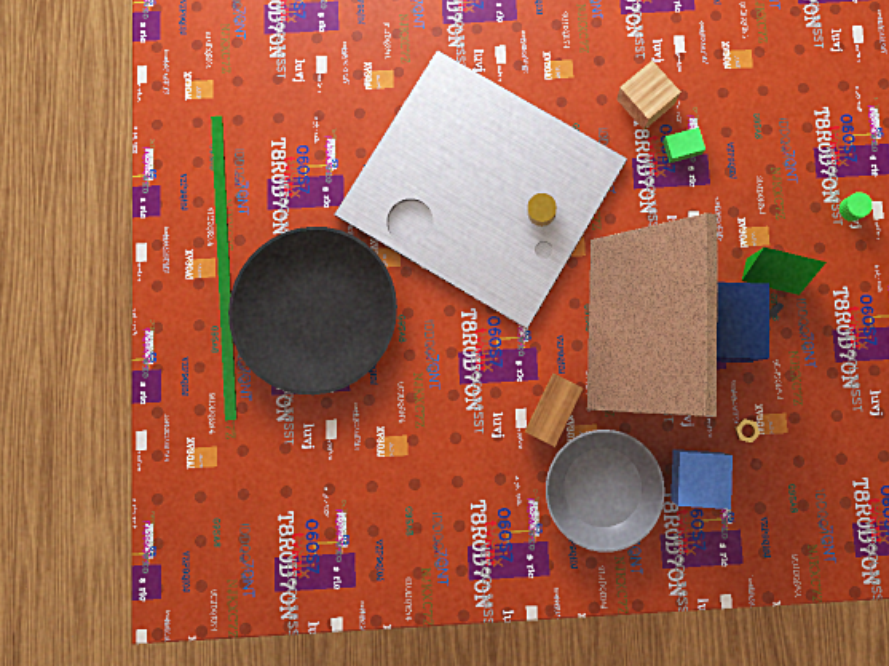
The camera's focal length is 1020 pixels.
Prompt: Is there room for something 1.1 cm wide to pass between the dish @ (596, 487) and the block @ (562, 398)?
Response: nope

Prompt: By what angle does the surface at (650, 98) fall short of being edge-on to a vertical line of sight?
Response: about 90 degrees

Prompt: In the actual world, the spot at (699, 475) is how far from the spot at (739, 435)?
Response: about 6.5 cm

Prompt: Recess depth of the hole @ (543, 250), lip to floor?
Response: about 0.5 cm

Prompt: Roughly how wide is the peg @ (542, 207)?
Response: about 2.7 cm

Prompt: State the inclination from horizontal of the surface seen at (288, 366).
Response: about 34 degrees

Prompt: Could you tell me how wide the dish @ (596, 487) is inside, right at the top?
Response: about 10.2 cm

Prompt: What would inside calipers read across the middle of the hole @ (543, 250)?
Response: about 1.6 cm

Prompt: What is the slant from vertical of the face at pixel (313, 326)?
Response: about 90 degrees

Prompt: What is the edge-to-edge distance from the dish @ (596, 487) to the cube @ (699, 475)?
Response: about 1.0 cm

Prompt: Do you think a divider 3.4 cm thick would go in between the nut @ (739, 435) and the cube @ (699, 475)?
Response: nope

